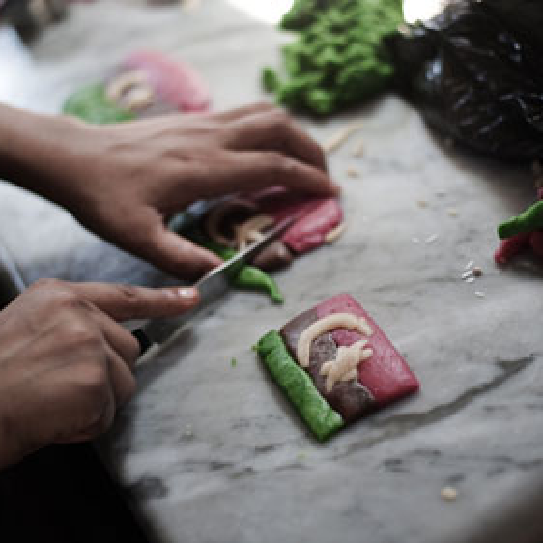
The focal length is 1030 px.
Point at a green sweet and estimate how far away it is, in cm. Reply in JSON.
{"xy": [298, 387], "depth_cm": 53.3}
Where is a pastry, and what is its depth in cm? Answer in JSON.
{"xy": [335, 366], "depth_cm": 52.9}
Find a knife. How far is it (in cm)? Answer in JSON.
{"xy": [207, 290], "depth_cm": 59.8}
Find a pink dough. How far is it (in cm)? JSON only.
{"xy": [381, 360], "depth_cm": 52.9}
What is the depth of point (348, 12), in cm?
74.2
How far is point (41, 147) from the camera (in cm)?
62.0
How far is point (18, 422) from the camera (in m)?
0.49
